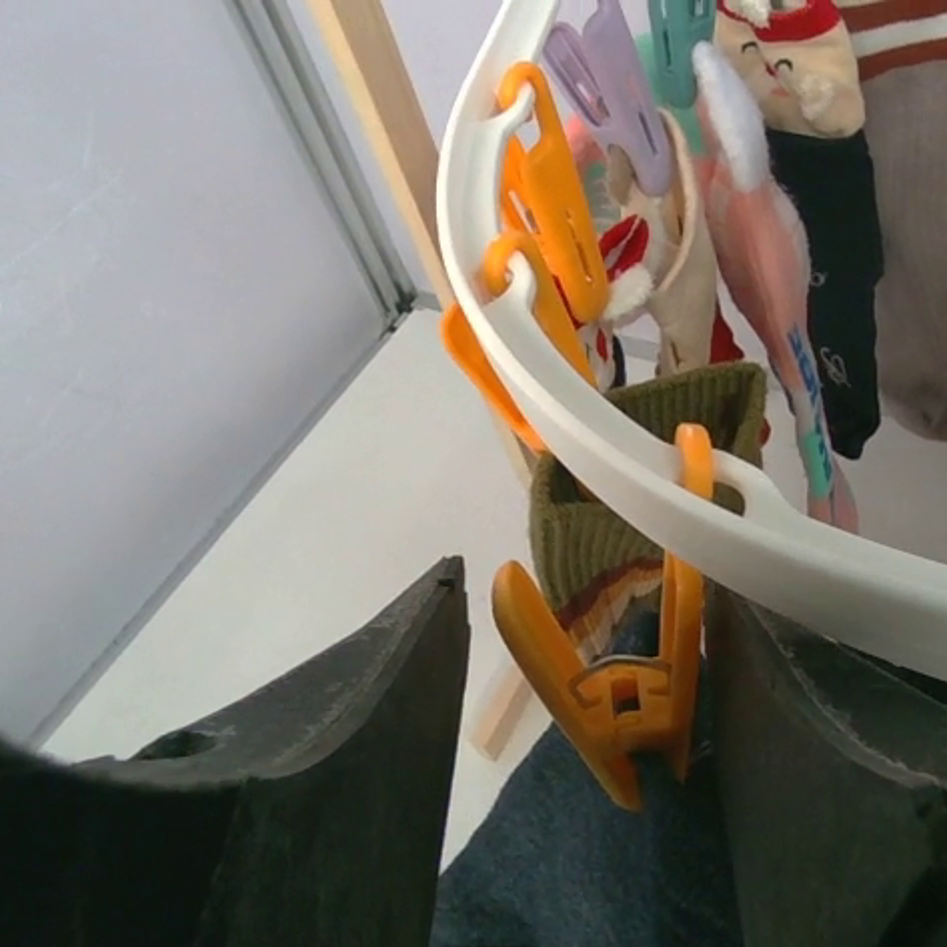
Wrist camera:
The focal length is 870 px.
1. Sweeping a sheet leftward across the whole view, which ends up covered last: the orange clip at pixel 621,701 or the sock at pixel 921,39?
the orange clip
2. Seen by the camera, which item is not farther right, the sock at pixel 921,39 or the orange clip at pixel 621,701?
the orange clip
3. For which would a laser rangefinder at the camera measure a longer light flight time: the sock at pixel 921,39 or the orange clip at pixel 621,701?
the sock
